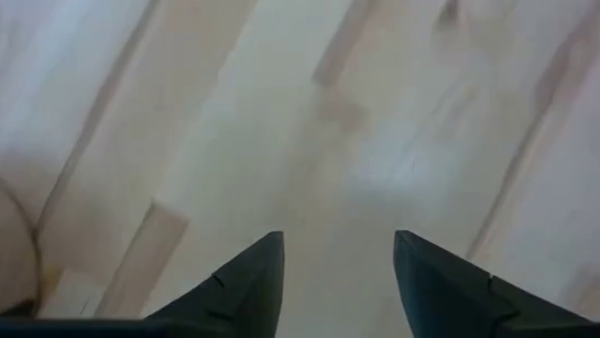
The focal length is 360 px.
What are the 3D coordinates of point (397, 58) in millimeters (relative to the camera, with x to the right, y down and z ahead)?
(52, -58, 190)

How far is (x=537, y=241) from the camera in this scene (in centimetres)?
18.9

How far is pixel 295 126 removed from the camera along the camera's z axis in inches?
7.48

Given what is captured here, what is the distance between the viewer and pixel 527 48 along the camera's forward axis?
189 millimetres

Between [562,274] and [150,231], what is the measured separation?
225 millimetres

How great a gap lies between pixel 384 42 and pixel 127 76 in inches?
5.40

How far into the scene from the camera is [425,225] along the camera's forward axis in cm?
18.9

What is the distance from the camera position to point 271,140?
0.19 m

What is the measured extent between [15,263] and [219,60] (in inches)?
5.71

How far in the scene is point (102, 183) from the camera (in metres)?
0.19

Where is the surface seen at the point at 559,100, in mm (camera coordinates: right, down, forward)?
(140, -37, 189)

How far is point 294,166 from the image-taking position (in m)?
0.19

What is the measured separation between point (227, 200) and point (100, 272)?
0.258ft

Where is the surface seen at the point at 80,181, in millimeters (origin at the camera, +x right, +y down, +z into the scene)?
(-117, 7, 191)

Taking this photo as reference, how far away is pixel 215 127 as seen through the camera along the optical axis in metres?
0.19

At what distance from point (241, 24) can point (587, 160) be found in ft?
0.66

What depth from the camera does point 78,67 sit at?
0.627ft

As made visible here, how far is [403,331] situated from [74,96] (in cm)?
21.7
